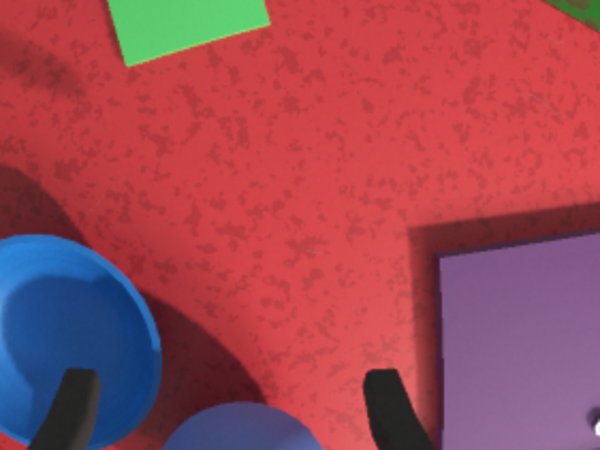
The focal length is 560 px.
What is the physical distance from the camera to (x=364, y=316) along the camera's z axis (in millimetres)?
229

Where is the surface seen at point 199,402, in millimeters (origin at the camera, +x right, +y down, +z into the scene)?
(-43, 77, 231)

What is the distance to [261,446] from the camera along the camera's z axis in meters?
0.180

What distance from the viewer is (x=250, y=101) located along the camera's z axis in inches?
8.32

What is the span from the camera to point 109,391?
219 millimetres

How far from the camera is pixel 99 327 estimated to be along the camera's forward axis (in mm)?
218

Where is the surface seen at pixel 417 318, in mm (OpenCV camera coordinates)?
(50, 39, 231)

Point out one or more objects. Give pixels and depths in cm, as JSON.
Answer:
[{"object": "nut", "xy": [598, 421], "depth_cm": 23.9}, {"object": "tray", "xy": [562, 355], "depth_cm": 23.5}, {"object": "bowl", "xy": [45, 331], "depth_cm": 21.7}]

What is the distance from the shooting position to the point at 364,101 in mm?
214

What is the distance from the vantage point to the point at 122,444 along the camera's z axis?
232 mm

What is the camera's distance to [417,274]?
22.7cm
